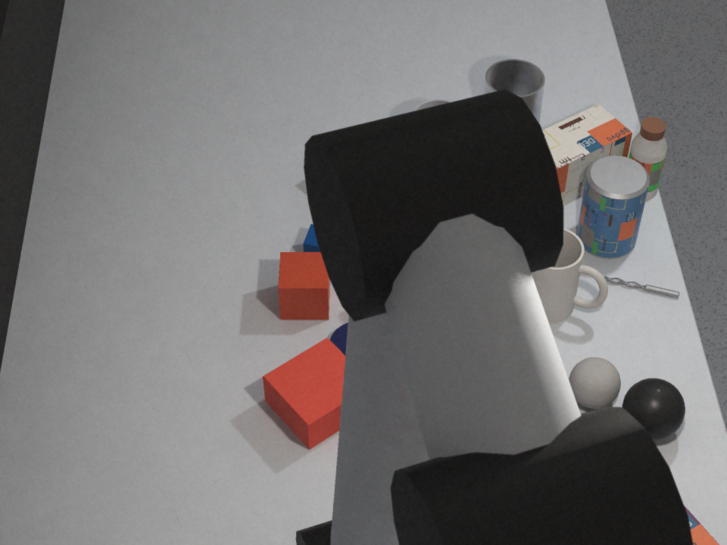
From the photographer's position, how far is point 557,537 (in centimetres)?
58.6

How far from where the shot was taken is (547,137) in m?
1.64

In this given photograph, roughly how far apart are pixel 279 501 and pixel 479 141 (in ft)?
2.53

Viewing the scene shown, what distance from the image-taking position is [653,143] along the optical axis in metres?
1.60

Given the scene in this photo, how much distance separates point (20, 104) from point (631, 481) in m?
1.22

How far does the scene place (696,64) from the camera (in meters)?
3.06

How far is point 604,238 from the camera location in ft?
5.16

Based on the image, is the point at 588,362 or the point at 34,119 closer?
the point at 588,362

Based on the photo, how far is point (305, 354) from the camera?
1.45 m

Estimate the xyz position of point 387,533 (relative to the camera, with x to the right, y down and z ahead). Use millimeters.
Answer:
(19, 205, 1026)

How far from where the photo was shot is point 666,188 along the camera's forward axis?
2.79 metres

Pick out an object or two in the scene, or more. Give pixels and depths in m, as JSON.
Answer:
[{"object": "can", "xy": [613, 206], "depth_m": 1.532}, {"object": "cube", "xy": [303, 287], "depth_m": 1.497}]

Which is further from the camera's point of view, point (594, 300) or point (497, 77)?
point (497, 77)

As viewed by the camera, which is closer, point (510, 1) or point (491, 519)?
point (491, 519)

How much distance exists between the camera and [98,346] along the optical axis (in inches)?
59.59

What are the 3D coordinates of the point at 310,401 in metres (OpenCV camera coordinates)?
(-0.057, 0.139, 1.402)

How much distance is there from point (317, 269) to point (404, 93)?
398 millimetres

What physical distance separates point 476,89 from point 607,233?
0.35m
